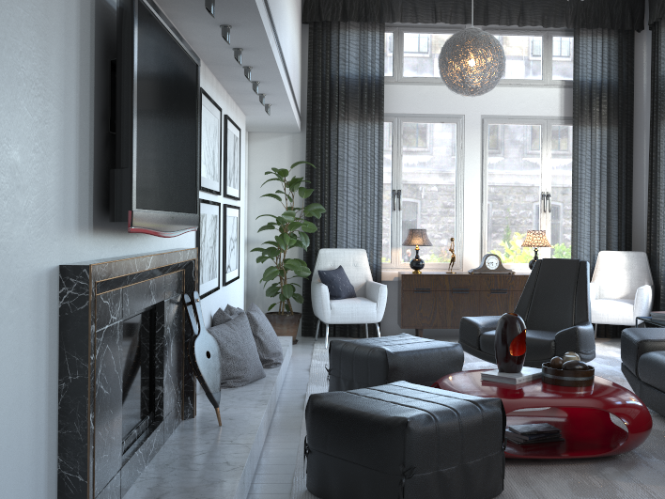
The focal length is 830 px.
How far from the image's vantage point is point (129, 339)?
2.96 m

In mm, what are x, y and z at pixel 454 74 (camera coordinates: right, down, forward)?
(900, -1293, 6089)

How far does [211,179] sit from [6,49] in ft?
9.49

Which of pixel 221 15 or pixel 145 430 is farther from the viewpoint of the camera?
pixel 221 15

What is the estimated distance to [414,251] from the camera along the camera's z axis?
7810mm

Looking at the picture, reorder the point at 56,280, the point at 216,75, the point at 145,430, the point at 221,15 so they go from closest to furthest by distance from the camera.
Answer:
the point at 56,280, the point at 145,430, the point at 221,15, the point at 216,75

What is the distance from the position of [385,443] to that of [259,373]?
1.95 m

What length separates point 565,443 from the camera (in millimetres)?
3879

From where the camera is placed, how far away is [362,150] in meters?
7.61

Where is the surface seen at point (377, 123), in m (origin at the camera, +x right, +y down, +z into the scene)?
(0.41, -1.16, 7.66)

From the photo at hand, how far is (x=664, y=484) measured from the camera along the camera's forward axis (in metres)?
3.24

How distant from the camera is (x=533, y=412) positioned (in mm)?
4376

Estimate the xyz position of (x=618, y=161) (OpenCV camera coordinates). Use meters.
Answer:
(2.68, -0.83, 7.63)

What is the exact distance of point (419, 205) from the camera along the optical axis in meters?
7.80

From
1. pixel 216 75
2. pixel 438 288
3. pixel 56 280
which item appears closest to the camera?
pixel 56 280

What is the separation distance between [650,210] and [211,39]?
5.01m

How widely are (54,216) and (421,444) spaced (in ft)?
4.75

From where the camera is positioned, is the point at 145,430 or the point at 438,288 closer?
the point at 145,430

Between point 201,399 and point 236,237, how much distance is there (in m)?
1.89

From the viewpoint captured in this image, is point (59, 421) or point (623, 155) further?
point (623, 155)

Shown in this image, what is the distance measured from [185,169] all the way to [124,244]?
1.80ft

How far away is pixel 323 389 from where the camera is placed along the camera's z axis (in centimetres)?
523

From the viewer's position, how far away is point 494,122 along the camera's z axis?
775 cm
